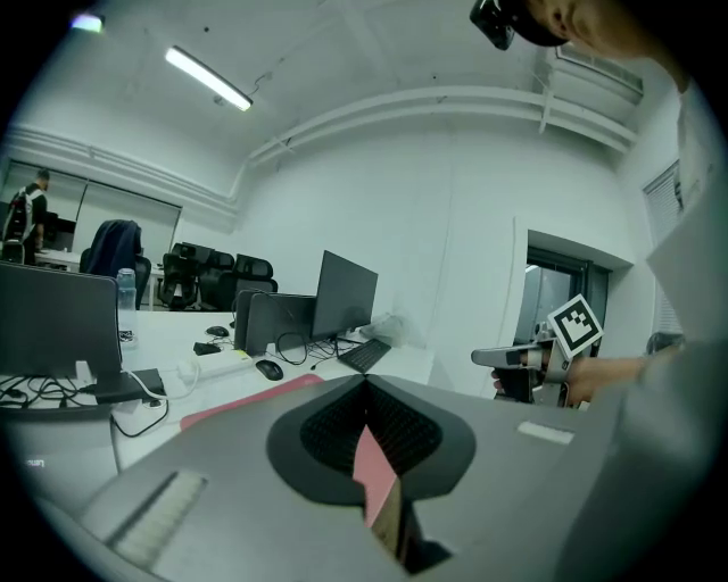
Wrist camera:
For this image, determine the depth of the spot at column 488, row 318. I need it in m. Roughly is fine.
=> 1.03 metres
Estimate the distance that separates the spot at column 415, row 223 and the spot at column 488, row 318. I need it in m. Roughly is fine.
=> 0.92 metres
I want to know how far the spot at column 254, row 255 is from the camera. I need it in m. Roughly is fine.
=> 2.27 metres
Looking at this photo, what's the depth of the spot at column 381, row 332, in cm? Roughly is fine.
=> 109 centimetres
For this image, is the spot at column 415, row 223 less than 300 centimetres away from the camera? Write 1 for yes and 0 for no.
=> 1
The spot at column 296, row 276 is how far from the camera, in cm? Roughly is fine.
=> 185 centimetres
